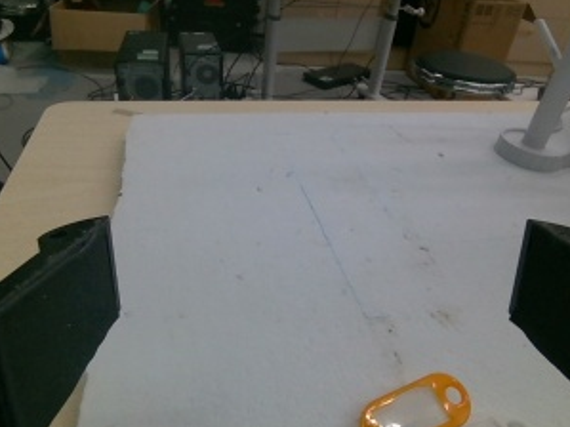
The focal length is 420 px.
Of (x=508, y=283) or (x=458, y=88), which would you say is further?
(x=458, y=88)

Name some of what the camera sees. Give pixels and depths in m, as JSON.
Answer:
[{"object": "orange key tag", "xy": [416, 414], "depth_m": 0.170}]

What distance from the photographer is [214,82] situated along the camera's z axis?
1.661 meters

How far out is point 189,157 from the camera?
33.5 cm

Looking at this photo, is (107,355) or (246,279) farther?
(246,279)

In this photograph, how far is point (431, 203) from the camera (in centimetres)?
31.5

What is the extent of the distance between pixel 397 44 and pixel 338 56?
0.402 meters

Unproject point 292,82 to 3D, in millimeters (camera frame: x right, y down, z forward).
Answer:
(42, -743, 2352)

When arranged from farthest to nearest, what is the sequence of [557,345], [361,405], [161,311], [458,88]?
[458,88]
[161,311]
[361,405]
[557,345]

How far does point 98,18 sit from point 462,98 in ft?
6.540

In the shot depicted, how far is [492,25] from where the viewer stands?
2292mm

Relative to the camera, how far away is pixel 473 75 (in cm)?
125.6

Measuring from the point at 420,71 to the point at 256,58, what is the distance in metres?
1.425

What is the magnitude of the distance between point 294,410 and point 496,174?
28.3 cm

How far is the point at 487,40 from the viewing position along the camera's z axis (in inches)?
92.07

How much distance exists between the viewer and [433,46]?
2.397 m

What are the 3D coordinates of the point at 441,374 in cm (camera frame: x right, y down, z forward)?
(6.8, 7.0, 18.1)

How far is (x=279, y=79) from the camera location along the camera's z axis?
238.4 cm
